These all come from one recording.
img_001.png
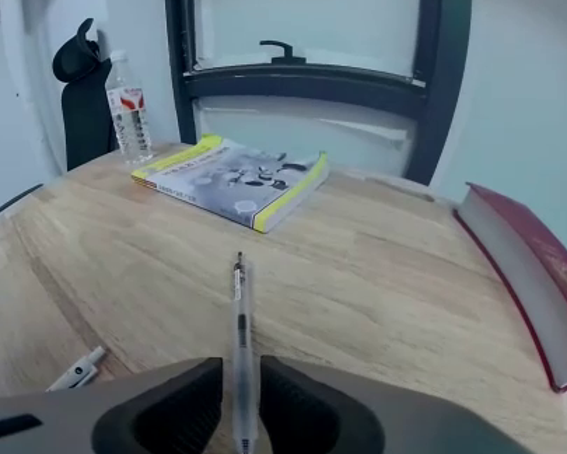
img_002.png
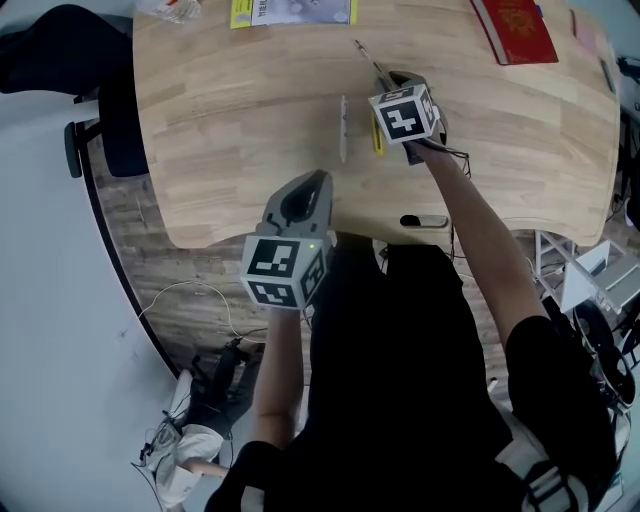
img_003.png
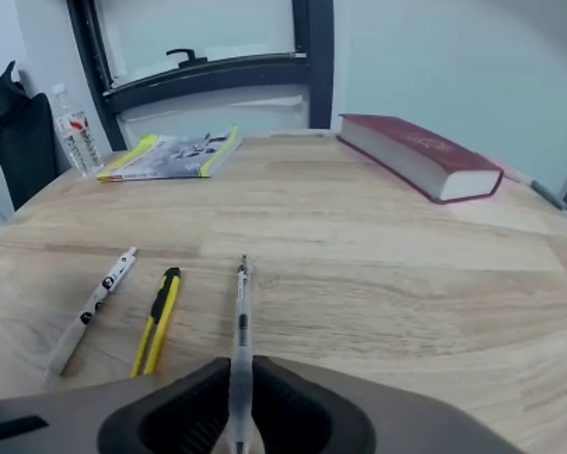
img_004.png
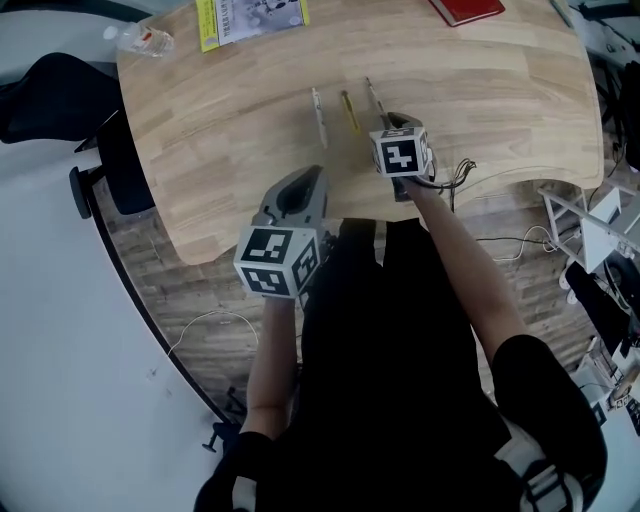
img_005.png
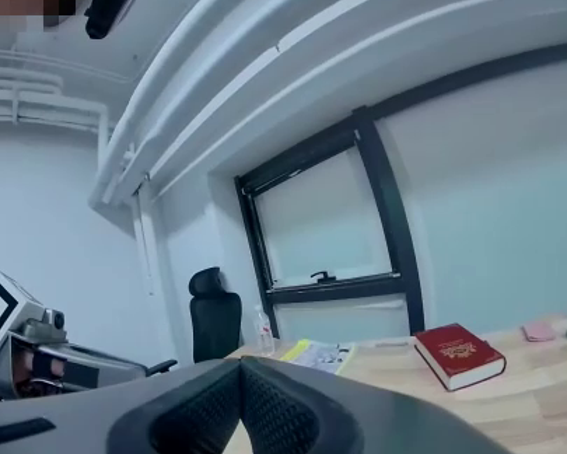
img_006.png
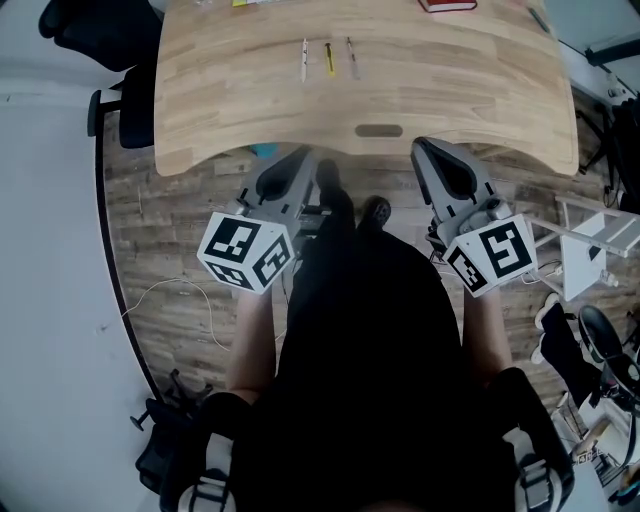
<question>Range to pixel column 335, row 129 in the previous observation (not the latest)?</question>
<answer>That's 1186 millimetres.</answer>
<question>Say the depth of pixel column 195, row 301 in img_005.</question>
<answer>Estimated at 1336 millimetres.</answer>
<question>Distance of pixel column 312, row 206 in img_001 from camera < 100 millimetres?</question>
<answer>No.</answer>
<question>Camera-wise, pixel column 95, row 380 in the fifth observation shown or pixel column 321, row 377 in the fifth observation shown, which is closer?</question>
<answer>Closer: pixel column 321, row 377 in the fifth observation shown</answer>
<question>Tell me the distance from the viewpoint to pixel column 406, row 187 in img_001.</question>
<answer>I'd estimate 360 millimetres.</answer>
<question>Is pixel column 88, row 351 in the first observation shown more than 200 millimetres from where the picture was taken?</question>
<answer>No.</answer>
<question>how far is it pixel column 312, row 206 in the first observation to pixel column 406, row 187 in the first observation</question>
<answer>Looks like 212 millimetres.</answer>
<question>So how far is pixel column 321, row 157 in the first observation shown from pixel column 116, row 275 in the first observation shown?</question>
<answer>Approximately 309 millimetres.</answer>
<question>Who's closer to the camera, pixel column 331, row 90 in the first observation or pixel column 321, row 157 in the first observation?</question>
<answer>Closer: pixel column 321, row 157 in the first observation</answer>
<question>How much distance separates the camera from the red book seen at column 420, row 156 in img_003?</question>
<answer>Maybe 272 millimetres.</answer>
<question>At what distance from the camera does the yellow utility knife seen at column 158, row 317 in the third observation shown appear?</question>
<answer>124 millimetres.</answer>
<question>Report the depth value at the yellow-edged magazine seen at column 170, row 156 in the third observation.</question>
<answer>The depth is 364 millimetres.</answer>
